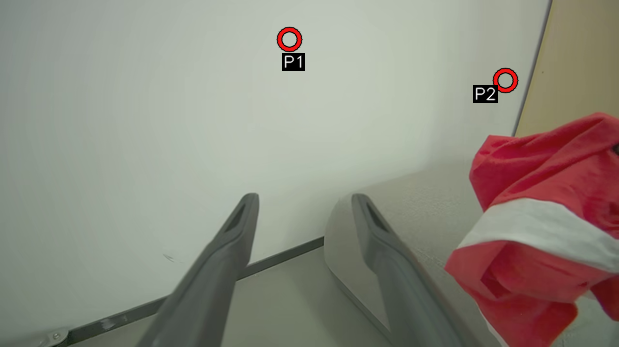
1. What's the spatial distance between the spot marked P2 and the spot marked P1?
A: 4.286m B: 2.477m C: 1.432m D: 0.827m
C
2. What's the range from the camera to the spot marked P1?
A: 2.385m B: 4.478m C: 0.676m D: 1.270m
C
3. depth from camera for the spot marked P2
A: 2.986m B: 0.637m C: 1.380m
C
